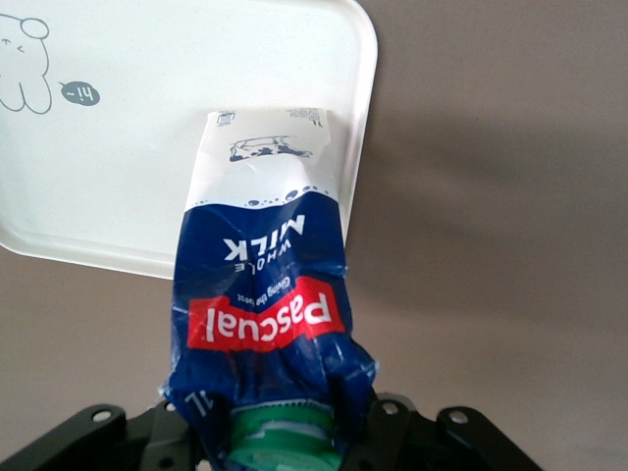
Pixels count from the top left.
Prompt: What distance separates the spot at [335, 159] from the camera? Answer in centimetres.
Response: 26.7 centimetres

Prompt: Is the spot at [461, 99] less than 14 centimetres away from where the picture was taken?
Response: nope

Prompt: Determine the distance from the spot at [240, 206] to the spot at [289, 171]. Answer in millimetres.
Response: 28 millimetres

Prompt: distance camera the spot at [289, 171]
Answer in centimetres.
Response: 16.2 centimetres

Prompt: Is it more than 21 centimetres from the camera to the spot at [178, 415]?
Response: nope

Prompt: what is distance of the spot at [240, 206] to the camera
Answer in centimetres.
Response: 14.7 centimetres

